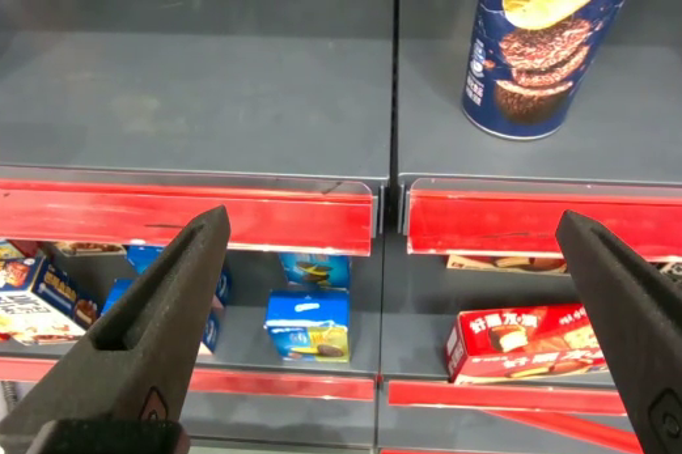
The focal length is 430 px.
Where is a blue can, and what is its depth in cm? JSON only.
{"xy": [538, 37], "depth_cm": 21.2}
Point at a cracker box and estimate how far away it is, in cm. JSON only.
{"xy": [517, 342], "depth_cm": 50.1}
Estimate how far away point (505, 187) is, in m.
0.250
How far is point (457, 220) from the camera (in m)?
0.256
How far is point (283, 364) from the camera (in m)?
0.596
